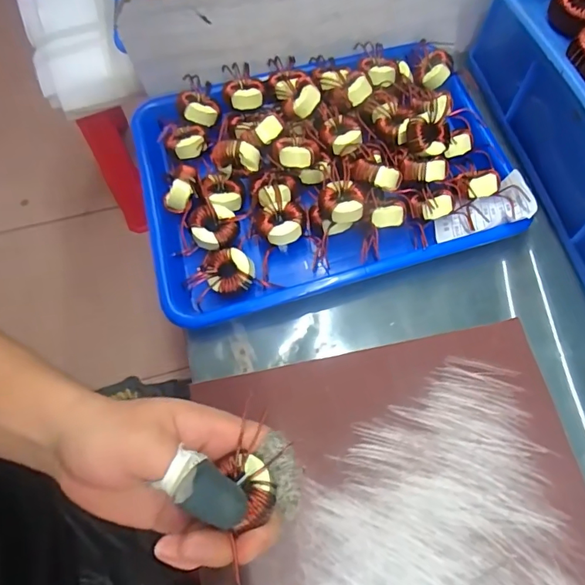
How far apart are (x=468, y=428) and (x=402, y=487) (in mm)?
68

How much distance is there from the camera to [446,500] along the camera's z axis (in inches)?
13.55

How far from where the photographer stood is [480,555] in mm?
332

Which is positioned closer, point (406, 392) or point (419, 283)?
point (406, 392)

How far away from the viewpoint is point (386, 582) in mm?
334

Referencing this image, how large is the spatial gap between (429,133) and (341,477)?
0.29m

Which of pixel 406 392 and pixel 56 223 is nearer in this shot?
pixel 406 392

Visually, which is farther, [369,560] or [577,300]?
[577,300]

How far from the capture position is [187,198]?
42.1 cm

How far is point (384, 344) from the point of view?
393mm

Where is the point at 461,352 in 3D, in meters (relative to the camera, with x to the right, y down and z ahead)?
(0.142, 0.050, 0.381)

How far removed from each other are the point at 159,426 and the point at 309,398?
134mm

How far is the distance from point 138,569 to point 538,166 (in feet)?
1.78

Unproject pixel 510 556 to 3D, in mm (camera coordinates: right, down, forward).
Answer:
(154, 184, 329)

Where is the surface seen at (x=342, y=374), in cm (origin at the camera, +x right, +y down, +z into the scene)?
(4.2, 6.5, 38.1)

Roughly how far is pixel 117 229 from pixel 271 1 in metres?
1.06

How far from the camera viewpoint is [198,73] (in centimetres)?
46.7

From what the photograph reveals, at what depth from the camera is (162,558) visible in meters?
0.27

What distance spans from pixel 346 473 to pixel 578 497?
0.556 ft

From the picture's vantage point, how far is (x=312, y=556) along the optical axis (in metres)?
0.34

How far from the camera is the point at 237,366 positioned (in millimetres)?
401

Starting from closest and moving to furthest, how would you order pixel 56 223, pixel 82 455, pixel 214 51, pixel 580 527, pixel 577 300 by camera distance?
pixel 82 455, pixel 580 527, pixel 577 300, pixel 214 51, pixel 56 223

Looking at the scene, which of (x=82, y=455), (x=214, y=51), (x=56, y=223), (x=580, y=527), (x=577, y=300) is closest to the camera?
(x=82, y=455)
